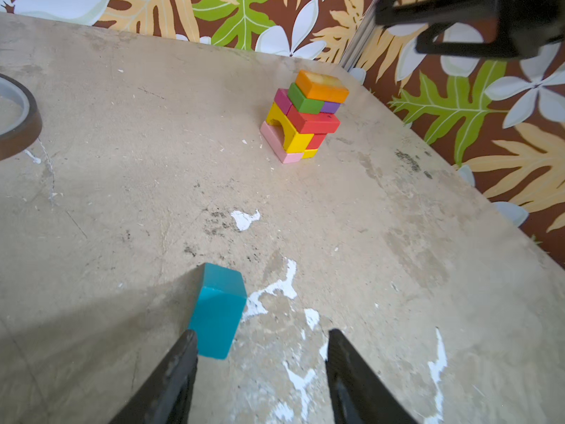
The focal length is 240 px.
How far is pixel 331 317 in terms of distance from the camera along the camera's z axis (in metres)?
0.205

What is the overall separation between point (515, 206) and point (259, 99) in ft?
1.987

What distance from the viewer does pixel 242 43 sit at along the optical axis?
1.611 feet

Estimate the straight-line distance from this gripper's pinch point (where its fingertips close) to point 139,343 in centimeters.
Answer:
9.0

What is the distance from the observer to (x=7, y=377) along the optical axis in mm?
104

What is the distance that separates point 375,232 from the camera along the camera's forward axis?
30.0cm

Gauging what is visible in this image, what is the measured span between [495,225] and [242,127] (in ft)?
1.597

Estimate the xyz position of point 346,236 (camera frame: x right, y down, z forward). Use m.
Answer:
(0.070, 0.025, 0.272)

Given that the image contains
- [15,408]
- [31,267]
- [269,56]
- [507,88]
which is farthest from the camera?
[507,88]

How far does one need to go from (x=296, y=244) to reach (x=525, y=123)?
23.43 inches

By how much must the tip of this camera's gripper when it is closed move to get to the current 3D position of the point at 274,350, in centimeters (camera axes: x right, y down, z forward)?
(0.3, 4.1, 7.4)

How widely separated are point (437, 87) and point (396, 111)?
102 millimetres

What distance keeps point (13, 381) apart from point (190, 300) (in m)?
0.089

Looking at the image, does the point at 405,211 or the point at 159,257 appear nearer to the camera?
the point at 159,257

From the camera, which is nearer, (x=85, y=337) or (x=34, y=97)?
(x=85, y=337)

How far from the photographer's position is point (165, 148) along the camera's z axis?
0.228 meters

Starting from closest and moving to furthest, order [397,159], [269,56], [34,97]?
[34,97]
[397,159]
[269,56]

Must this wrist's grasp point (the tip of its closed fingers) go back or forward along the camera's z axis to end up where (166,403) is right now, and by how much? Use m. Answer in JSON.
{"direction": "back", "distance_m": 0.031}

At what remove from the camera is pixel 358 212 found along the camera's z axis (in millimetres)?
309

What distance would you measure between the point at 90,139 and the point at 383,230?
0.326 meters

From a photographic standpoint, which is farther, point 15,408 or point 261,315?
point 261,315

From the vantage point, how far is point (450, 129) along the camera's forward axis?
2.025ft

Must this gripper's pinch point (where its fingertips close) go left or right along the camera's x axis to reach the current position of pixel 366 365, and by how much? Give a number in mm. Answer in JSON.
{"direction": "right", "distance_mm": 35}

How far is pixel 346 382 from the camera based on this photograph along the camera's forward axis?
7.8 centimetres

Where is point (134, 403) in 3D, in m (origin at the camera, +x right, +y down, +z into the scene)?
(-0.038, 0.046, 0.058)

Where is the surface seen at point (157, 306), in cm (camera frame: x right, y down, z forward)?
(-8.2, 5.8, 14.9)

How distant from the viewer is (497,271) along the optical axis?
375mm
